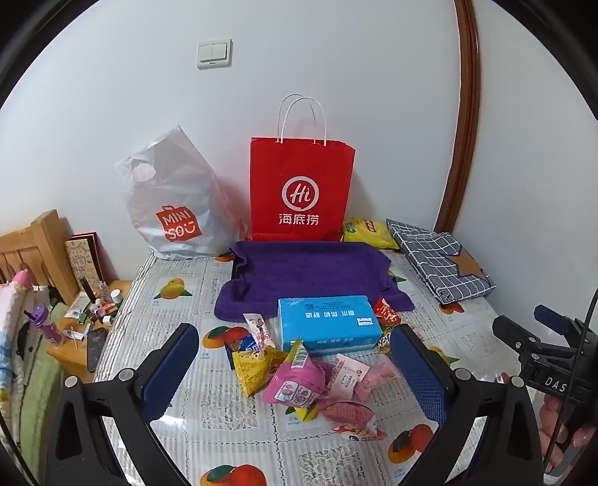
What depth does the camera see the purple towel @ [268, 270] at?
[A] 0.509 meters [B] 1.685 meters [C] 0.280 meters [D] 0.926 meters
A
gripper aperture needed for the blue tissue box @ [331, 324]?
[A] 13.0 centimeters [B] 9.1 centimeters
B
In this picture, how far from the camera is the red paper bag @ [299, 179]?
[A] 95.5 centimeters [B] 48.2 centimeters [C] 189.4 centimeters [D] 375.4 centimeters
B
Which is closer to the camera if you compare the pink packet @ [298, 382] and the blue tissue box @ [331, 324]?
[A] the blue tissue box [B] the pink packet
B
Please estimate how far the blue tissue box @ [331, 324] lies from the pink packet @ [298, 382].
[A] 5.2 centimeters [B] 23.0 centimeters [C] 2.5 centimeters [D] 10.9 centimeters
D
